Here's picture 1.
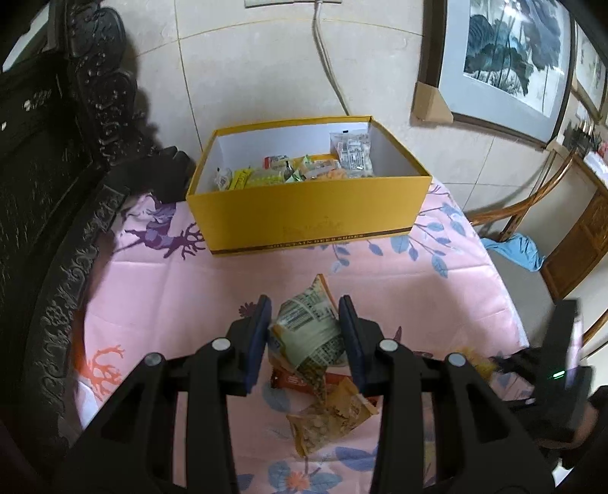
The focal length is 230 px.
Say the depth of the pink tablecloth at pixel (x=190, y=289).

Its depth is about 307 millimetres.

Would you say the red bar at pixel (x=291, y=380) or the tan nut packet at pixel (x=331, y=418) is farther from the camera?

The red bar.

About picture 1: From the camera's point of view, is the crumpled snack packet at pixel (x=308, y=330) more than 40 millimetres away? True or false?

true

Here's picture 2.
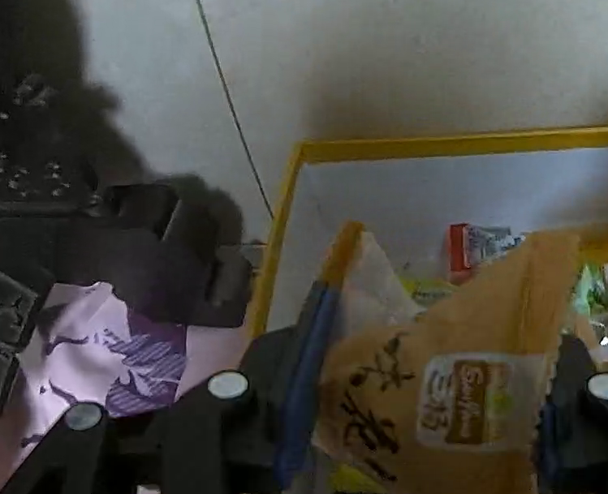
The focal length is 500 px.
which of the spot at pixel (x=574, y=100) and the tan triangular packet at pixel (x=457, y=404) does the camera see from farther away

The spot at pixel (x=574, y=100) is the farther one.

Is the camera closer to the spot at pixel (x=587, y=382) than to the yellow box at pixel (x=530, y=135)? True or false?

true

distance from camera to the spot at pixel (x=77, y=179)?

Its depth is about 281 millimetres.

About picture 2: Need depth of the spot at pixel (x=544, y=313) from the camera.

The camera is 83 millimetres from the spot at pixel (x=544, y=313).

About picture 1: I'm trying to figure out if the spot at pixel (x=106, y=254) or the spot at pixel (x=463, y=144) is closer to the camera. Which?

The spot at pixel (x=106, y=254) is nearer.

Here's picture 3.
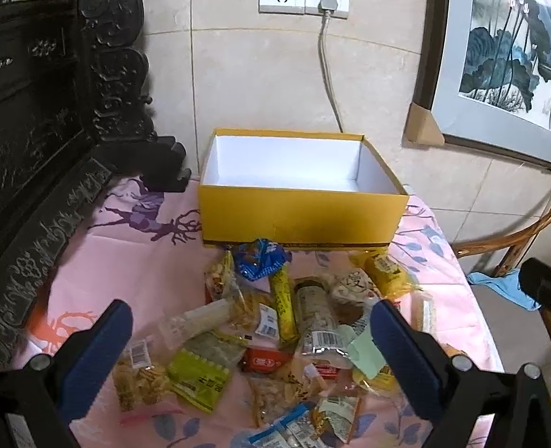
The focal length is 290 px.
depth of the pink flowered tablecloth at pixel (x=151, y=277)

412 millimetres.

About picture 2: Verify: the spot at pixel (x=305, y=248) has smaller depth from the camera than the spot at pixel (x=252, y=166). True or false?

true

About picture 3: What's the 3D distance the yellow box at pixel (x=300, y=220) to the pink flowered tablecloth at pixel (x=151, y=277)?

Around 244 millimetres.

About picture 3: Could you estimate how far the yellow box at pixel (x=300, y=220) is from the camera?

Maybe 441 millimetres.

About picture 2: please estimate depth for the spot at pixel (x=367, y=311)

The camera is 122 millimetres from the spot at pixel (x=367, y=311).

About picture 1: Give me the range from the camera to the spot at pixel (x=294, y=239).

Close to 337 millimetres.

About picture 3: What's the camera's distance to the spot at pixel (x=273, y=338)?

I'd estimate 340 millimetres.

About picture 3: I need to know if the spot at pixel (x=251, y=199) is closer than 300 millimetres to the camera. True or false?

false

